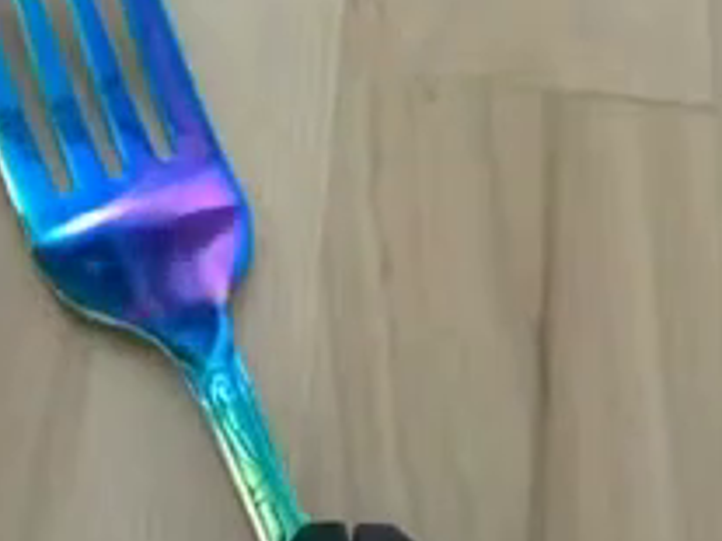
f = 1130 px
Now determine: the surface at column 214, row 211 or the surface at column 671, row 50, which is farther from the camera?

surface at column 671, row 50

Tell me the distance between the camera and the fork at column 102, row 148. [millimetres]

126

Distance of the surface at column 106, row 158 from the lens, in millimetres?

125

